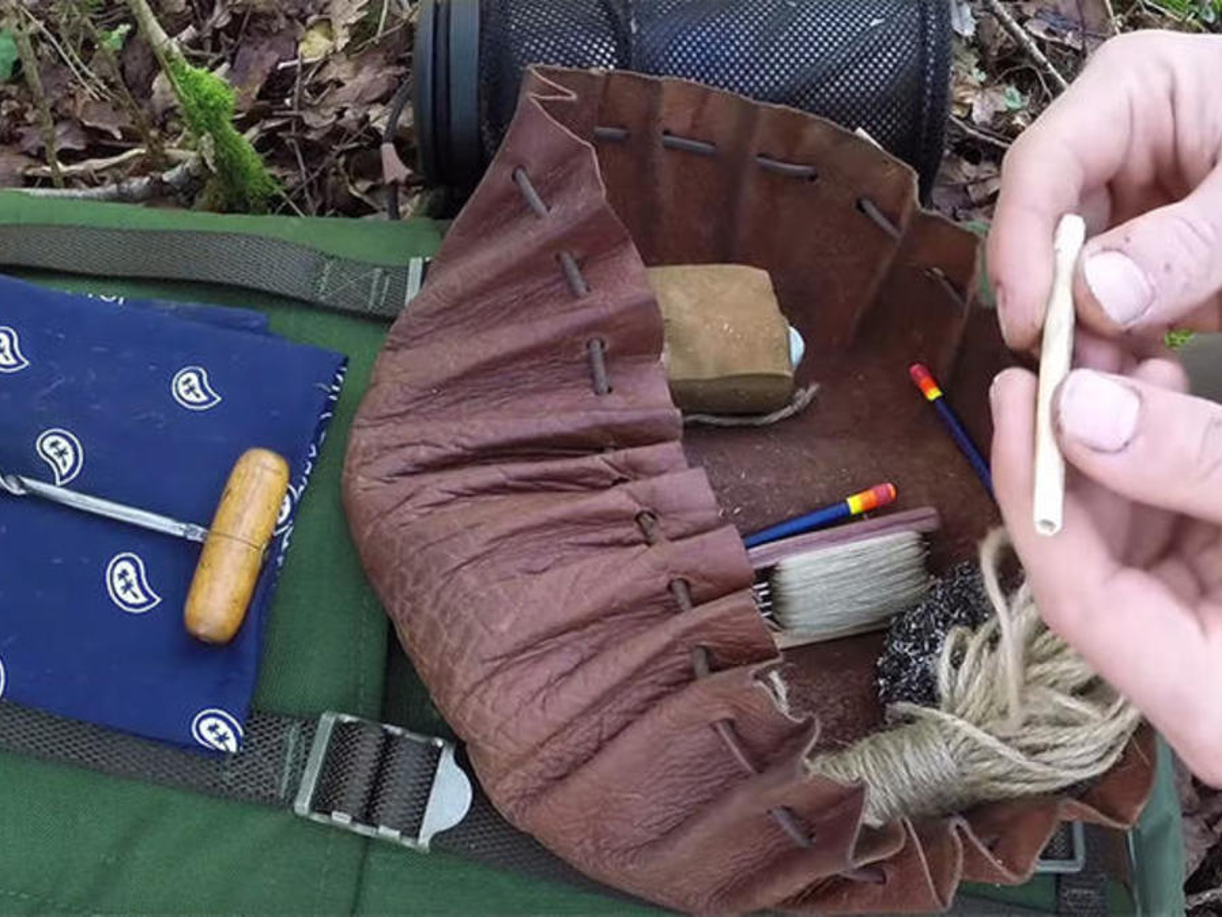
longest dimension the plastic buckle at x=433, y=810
about 4.8 centimetres
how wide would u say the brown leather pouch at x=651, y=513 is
about 24.4 centimetres
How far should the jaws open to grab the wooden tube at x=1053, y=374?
about 0.7 centimetres
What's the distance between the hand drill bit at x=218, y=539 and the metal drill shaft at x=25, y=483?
about 6.3 centimetres
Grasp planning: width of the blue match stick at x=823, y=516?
about 0.6 centimetres
